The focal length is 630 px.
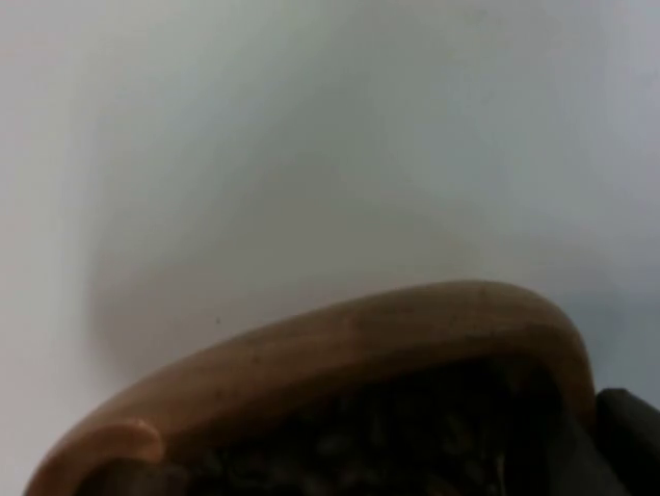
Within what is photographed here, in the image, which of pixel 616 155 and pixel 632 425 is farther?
pixel 616 155

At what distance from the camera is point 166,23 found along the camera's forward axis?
0.120 metres

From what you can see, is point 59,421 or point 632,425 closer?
point 632,425

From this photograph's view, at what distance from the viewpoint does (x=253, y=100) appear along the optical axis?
0.123m

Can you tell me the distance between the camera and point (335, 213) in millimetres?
127

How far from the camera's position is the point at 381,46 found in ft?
0.399

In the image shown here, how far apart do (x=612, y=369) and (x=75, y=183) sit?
11.6cm

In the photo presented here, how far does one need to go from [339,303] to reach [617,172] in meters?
0.061

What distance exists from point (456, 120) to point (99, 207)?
0.236 feet

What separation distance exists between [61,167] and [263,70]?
0.043 meters

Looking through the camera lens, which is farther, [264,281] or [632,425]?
[264,281]

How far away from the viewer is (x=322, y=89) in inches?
4.83

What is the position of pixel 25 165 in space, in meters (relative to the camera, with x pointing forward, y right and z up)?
(0.123, -0.058, 0.016)

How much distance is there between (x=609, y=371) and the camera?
135 mm

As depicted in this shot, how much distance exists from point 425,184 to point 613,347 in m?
0.053

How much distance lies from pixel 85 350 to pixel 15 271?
0.021 m

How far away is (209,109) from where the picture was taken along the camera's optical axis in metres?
0.123

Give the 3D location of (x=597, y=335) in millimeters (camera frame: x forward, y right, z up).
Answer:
(133, 56, -18)

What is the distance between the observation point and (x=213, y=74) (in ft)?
0.399

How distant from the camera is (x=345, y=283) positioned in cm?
13.0

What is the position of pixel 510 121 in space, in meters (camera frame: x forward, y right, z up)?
(0.125, 0.035, 0.025)
